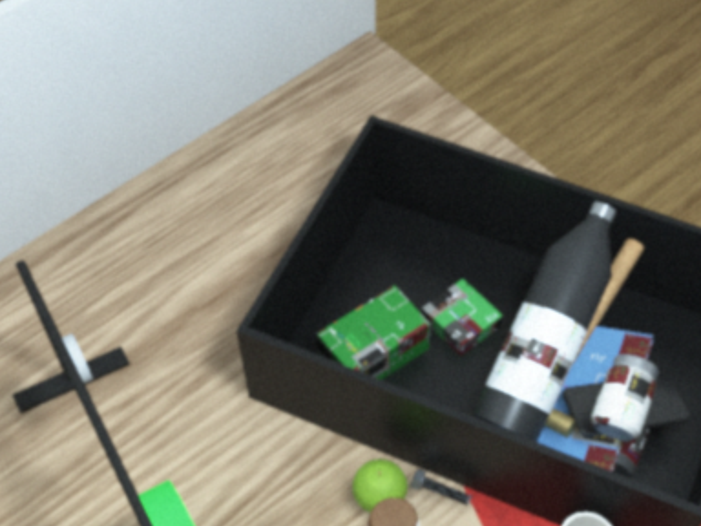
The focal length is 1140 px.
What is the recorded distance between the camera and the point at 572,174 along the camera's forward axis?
9.234ft

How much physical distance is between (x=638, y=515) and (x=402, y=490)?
290mm

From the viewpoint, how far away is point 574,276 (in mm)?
1398

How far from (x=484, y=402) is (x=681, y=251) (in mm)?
366

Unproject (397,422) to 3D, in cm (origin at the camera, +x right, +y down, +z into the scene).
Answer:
(5.8, 20.0, 141.4)

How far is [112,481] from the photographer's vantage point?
1.484 metres

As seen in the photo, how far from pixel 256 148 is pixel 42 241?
1.182ft

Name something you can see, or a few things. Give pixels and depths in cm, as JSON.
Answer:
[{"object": "jar", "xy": [625, 397], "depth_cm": 137.5}]

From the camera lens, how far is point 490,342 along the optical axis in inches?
62.80

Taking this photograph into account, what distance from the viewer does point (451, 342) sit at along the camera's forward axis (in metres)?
1.581

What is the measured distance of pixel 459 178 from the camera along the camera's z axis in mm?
1628

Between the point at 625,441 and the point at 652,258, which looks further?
the point at 652,258

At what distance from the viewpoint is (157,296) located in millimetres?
1656

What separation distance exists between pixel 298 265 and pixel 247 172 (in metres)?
0.320

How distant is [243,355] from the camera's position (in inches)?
57.44

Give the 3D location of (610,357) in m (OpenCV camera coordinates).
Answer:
(0.348, 0.126, 1.511)

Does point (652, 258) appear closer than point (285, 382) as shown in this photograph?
No
